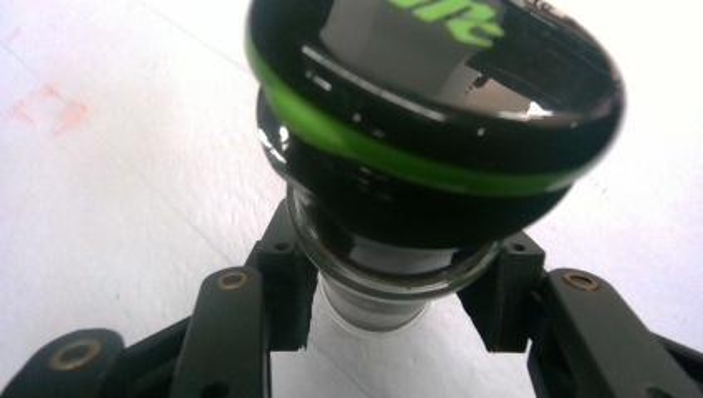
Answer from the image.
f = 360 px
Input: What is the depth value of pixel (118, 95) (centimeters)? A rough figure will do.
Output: 23 cm
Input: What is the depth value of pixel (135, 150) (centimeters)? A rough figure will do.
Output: 21 cm
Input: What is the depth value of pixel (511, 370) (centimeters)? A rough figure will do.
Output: 14 cm
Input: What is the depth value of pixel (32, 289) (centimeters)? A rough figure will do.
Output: 17 cm
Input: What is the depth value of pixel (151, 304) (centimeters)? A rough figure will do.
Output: 16 cm
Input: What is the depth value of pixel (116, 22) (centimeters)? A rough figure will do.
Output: 26 cm
